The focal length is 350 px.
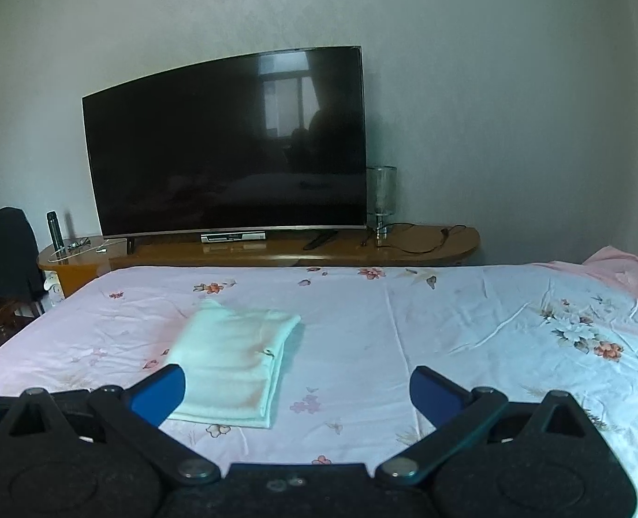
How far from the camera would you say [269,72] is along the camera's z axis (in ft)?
3.696

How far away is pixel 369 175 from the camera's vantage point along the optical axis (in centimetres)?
137.4

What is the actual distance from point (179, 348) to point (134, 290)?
1.206ft

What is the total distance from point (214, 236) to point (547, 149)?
5.256 ft

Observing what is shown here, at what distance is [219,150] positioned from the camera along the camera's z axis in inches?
49.22

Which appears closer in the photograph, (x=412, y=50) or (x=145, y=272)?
(x=145, y=272)

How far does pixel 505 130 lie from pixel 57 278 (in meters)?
2.278

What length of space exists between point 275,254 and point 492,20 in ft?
4.909

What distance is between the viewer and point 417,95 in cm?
136.0

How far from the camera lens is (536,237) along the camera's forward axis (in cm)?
149.2

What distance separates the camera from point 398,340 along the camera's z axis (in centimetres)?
58.7

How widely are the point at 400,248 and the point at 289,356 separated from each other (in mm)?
828

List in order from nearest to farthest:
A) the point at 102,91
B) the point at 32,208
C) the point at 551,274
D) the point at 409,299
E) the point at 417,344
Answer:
the point at 417,344
the point at 409,299
the point at 551,274
the point at 102,91
the point at 32,208

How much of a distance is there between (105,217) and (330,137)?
41.88 inches

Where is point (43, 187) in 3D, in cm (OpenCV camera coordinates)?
(-169.8, -48.9, 162.6)

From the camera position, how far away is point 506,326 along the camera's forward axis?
0.614 meters

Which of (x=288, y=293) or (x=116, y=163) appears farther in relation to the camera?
(x=116, y=163)

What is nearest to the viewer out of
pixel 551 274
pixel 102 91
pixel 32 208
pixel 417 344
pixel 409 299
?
pixel 417 344

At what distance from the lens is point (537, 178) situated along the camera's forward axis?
140.7 cm

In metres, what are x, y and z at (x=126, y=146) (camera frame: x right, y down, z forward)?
(-0.803, -0.492, 1.252)

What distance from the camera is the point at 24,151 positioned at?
155.1 cm

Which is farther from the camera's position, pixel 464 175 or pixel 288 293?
pixel 464 175

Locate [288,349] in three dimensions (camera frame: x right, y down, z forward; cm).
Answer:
(-5.2, 15.2, 56.9)
